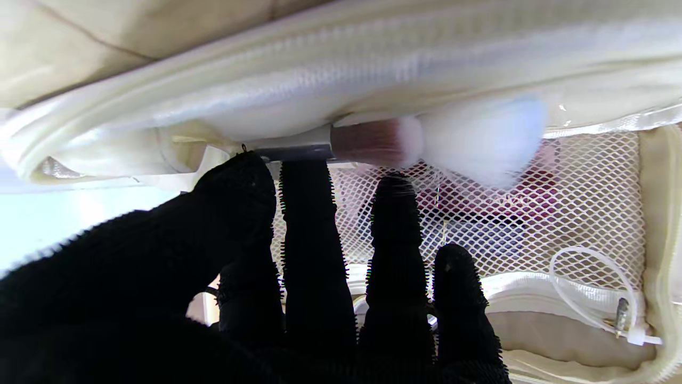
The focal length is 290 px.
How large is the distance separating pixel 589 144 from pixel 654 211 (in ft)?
0.127

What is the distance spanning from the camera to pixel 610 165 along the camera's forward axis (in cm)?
13.1

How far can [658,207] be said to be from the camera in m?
0.123

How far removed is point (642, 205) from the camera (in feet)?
0.419

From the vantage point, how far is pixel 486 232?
143 millimetres

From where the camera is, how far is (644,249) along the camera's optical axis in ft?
0.416

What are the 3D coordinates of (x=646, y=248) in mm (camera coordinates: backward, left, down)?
(-127, -139, 20)

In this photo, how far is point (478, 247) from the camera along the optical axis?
0.475 ft

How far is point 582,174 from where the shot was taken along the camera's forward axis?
13.2 cm

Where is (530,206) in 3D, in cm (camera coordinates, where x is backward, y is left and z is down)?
(-13.8, -9.4, 0.2)

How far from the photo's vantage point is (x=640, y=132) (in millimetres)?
128

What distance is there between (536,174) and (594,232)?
35 millimetres

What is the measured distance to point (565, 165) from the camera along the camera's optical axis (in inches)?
5.30

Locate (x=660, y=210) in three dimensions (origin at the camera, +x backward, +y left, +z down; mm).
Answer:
(-122, -140, 3)
